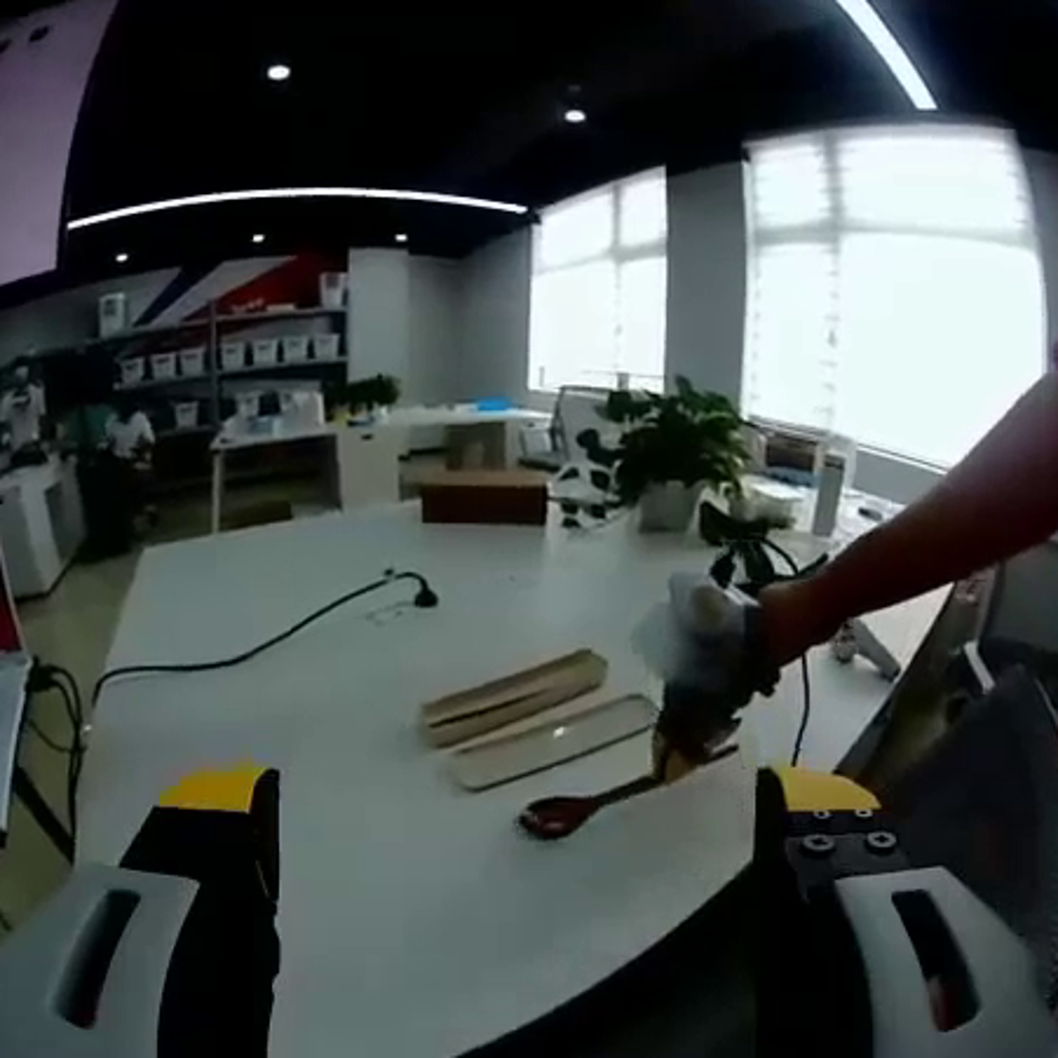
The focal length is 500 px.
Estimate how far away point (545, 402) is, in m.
4.784
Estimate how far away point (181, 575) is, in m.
0.819
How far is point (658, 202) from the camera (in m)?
3.133
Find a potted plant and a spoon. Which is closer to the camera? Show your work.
Potted plant: pixel (681, 446), depth ≈ 109.4 cm
Spoon: pixel (550, 817), depth ≈ 38.1 cm
Depths: 38.1 < 109.4
Closer to the camera: spoon
